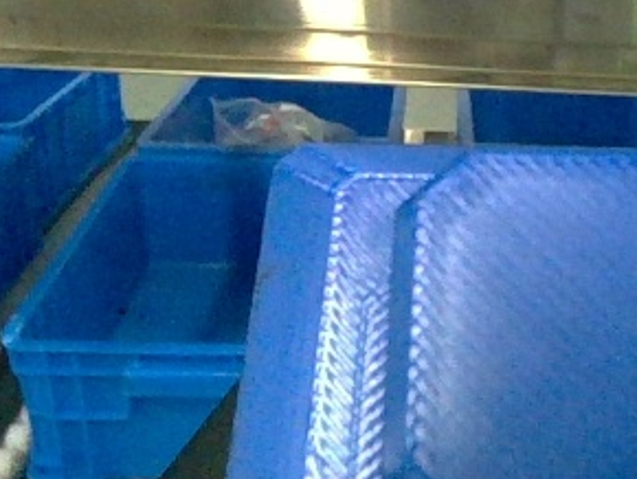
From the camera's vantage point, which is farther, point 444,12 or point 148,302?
point 148,302

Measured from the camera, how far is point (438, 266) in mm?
70

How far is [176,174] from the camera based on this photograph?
1.166m

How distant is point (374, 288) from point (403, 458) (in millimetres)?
14

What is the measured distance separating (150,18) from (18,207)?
737mm

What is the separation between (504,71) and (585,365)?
46.9 cm

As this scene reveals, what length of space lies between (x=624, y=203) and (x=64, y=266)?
2.949 ft

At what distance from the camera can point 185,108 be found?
1.332 meters

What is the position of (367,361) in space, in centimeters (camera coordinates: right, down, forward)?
(0.4, 0.9, 7.0)

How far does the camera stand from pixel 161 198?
1.184 metres

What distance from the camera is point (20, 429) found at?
964 mm

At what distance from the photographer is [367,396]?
6.9 cm

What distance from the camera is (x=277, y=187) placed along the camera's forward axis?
0.255 feet

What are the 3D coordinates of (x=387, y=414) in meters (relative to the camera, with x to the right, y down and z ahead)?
(0.005, 0.013, 0.067)

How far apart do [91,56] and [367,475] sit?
511 mm

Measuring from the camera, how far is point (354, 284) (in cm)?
7.2

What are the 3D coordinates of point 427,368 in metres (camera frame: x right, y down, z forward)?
(0.008, 0.010, 0.068)

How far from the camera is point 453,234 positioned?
71mm
